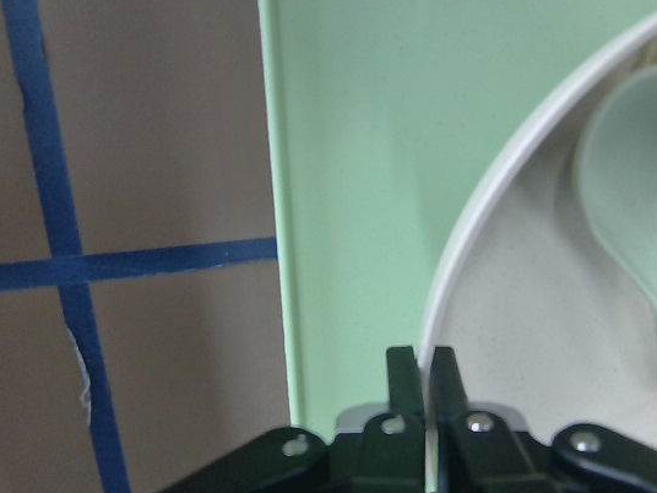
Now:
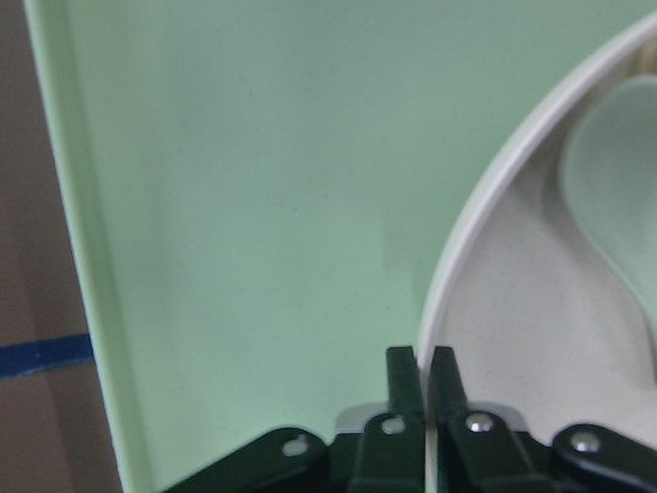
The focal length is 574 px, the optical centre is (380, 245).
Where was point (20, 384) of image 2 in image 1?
[212, 275]
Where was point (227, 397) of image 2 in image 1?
[363, 298]
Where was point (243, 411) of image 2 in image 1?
[374, 310]
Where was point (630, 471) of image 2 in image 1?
on the gripper
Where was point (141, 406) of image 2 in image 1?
[300, 299]
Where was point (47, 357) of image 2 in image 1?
[233, 255]
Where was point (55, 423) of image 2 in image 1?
[234, 309]
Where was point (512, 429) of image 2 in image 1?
on the gripper
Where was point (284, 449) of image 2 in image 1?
on the gripper
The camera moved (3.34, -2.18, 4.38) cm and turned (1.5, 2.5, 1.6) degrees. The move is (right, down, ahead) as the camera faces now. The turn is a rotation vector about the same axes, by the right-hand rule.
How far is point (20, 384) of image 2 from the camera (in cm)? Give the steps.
Match in image 1: (212, 275)
Lens distortion: small
With the camera's turn undone = (212, 275) rotated by (-1.5, -2.5, -1.6) degrees = (185, 296)
Parallax in x = 185 - 20 = 165 px
Pixels from centre = 185 - 380 = -195 px
Depth = (focal length * move right - pixels from centre * move ahead) / parallax = (574 * 3.34 - (-195) * 4.38) / 165 = (1917.16 - (-854.1)) / 165 = 2771.26 / 165 = 16.8 cm
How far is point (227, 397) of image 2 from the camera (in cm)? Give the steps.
Match in image 1: (363, 298)
Lens distortion: small
With the camera's turn undone = (363, 298) rotated by (-1.5, -2.5, -1.6) degrees = (340, 314)
Parallax in x = 340 - 227 = 113 px
Pixels from centre = 340 - 380 = -40 px
Depth = (focal length * move right - pixels from centre * move ahead) / parallax = (574 * 3.34 - (-40) * 4.38) / 113 = (1917.16 - (-175.2)) / 113 = 2092.36 / 113 = 18.5 cm
